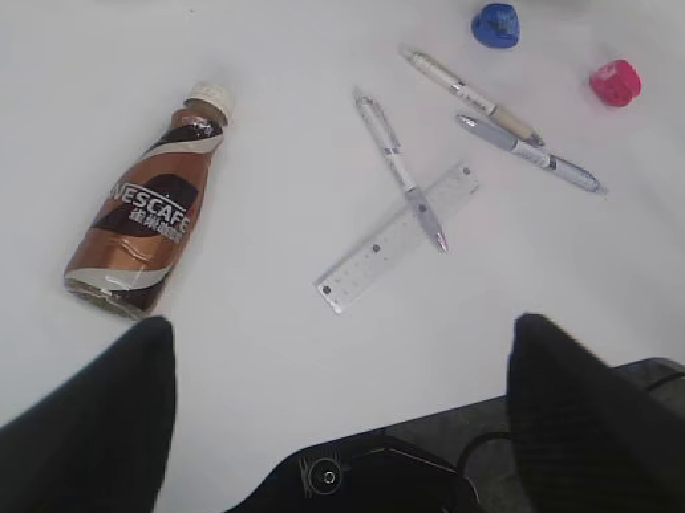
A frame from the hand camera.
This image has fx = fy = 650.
In the direction the gripper is pointing, how far off is the bottle near column 122, row 264? The bottle near column 122, row 264: 24.1 centimeters.
In which lateral direction, left or right, does the bottle near column 122, row 264 sit relative to the gripper? I'm going with left.
